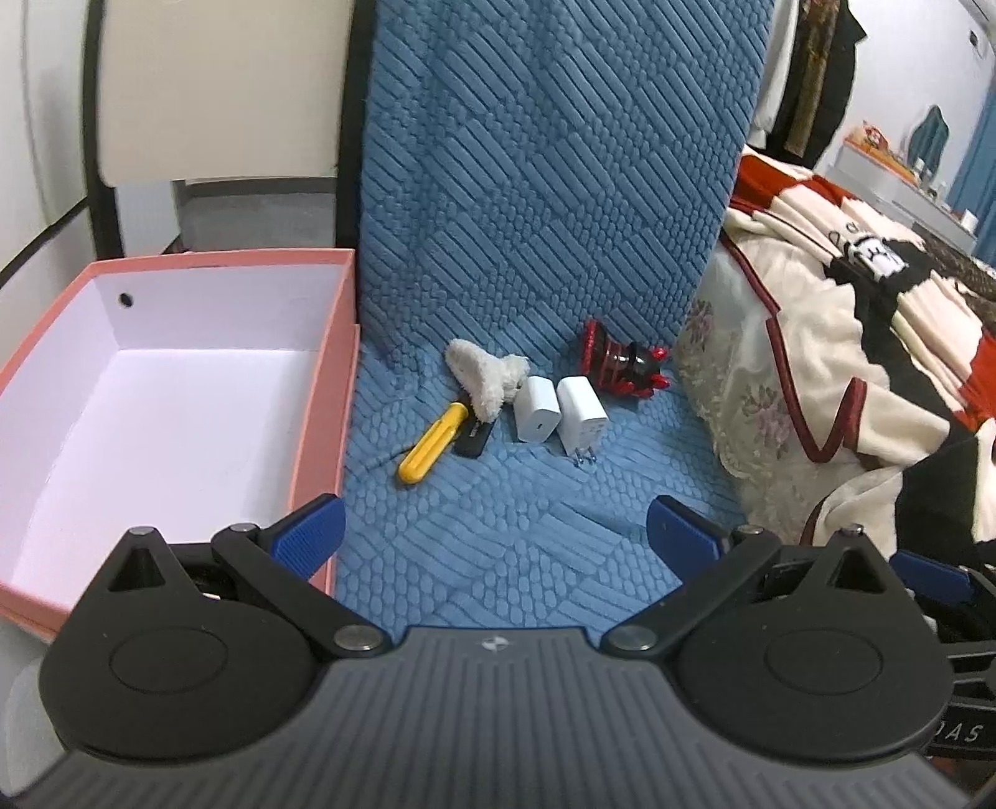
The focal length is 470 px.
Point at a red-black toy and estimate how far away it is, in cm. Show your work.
Position in the image: (619, 368)
Edges: (610, 396), (632, 342)
Apparent size = √((632 − 610)² + (396 − 342)²) = 58 px
Real size ≈ 6.2 cm
Distance = focal length × real size / apparent size = 470 × 6.2 / 58 = 50.2 cm
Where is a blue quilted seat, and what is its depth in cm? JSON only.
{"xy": [511, 498], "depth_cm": 37.7}
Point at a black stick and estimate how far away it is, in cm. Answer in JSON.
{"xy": [472, 437], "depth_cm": 40.9}
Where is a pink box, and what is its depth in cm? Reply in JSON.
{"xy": [155, 398], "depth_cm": 38.3}
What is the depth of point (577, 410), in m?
0.40
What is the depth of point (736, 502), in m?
0.40
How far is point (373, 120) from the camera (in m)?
0.34
